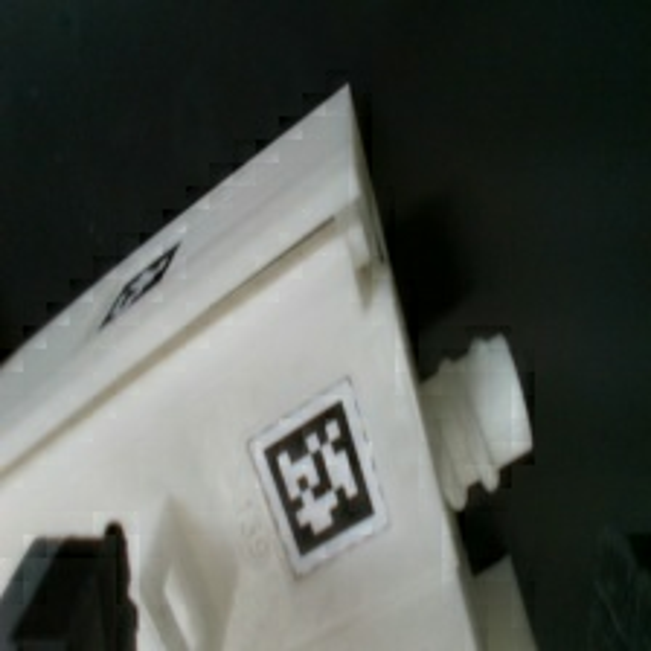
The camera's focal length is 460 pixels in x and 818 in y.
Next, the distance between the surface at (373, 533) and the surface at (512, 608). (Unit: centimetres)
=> 8.7 centimetres
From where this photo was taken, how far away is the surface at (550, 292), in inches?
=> 6.1 inches
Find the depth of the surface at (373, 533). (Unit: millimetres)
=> 110 millimetres
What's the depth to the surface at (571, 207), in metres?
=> 0.148 metres
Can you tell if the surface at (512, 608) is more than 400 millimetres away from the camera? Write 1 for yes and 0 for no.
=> 0
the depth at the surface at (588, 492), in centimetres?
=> 17.4 centimetres
